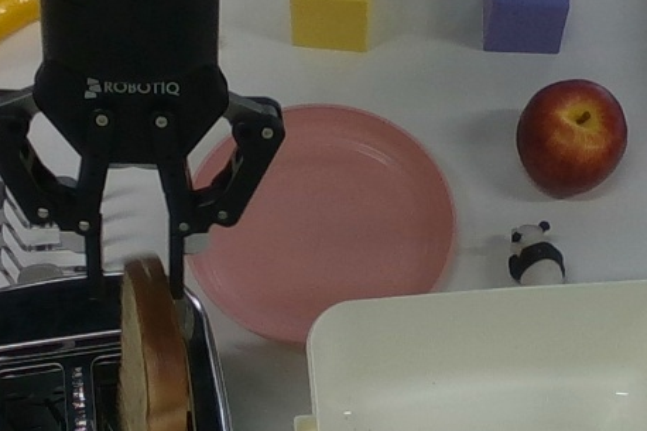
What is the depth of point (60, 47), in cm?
51.3
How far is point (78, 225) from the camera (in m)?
0.576
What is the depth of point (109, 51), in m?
0.505
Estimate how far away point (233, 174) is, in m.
0.573
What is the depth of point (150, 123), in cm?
54.4
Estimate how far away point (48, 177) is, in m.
0.583
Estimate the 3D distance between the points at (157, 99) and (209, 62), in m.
0.032
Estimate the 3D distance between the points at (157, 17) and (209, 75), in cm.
5.0
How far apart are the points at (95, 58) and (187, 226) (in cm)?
10.4
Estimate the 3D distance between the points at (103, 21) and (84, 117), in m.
0.061
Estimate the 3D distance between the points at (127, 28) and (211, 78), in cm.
5.6
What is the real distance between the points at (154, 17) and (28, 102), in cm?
8.3
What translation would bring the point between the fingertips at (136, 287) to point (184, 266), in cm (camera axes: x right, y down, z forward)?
2.5, -1.0, -1.1
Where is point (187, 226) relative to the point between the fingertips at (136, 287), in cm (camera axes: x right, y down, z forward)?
3.0, -2.8, -3.0
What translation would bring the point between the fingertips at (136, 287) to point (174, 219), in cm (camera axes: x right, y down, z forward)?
2.4, -3.1, -3.4
